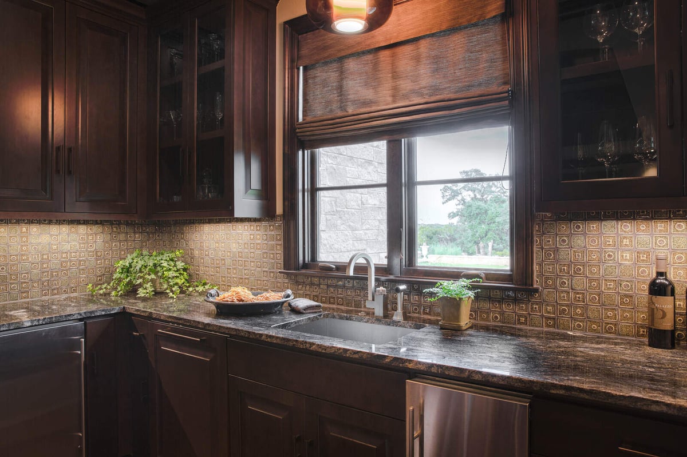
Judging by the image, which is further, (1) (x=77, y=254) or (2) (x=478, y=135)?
(1) (x=77, y=254)

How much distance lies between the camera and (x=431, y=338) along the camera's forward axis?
1.67 meters

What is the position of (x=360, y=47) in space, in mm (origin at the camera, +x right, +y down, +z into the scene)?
(88, -915, 2238)

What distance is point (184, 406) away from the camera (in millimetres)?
2160

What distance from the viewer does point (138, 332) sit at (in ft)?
7.84

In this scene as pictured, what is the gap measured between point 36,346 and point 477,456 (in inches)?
79.5

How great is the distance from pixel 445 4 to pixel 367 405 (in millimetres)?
1712

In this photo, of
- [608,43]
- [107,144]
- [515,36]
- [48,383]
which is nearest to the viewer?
[608,43]

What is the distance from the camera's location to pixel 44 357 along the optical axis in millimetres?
2137

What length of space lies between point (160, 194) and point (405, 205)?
1.61m

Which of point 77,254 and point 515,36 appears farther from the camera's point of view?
point 77,254

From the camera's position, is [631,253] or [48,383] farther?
[48,383]

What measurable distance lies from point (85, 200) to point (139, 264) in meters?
0.49

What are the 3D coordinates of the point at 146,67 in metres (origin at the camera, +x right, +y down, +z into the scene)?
(-1.29, -1.05, 2.89)

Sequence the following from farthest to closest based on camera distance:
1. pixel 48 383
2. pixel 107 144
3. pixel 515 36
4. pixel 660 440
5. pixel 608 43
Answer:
pixel 107 144 > pixel 48 383 > pixel 515 36 > pixel 608 43 > pixel 660 440

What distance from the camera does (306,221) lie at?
100 inches

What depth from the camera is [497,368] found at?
130cm

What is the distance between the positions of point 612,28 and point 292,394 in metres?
1.69

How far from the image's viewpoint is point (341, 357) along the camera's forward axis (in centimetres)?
158

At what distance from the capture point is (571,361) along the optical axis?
1360mm

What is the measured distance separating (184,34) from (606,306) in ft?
8.64

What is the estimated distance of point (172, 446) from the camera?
2.24 m

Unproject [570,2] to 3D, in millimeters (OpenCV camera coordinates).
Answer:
(757, -754, 1479)
